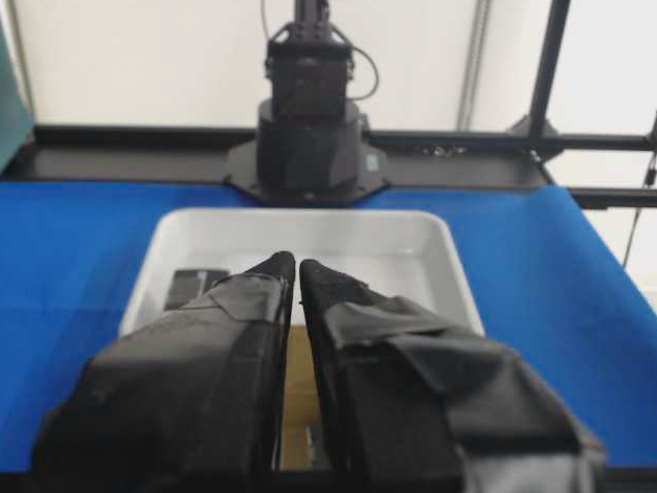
what's the real distance the spot at pixel x=244, y=341 to the spot at pixel x=445, y=204
A) 73 cm
B) 47 cm
A) 73 cm
Of the two, the spot at pixel x=146, y=35 and the spot at pixel x=572, y=406, which is closest to the camera?
A) the spot at pixel x=146, y=35
B) the spot at pixel x=572, y=406
B) the spot at pixel x=572, y=406
Give the depth of the spot at pixel x=479, y=149 relative to the camera.
A) 541 cm
B) 93 cm
C) 300 cm
D) 167 cm
B) 93 cm
Report the depth value at the spot at pixel x=527, y=45.
A) 130 cm
B) 52 cm
C) 82 cm
A) 130 cm
Estimate how far the spot at pixel x=588, y=231 lies from the spot at pixel x=572, y=406 in the physical scene.
A) 15 cm
B) 49 cm
C) 9 cm
D) 28 cm
D) 28 cm
If I'm looking through this camera, how far away is the spot at pixel x=445, y=204?
A) 42 cm
B) 78 cm
B) 78 cm
How far does the camera sit from the spot at pixel x=588, y=231?
A) 73 cm
B) 47 cm
A) 73 cm
please estimate depth for the spot at pixel x=244, y=341
A) 7 cm
B) 14 cm
C) 4 cm
A) 7 cm
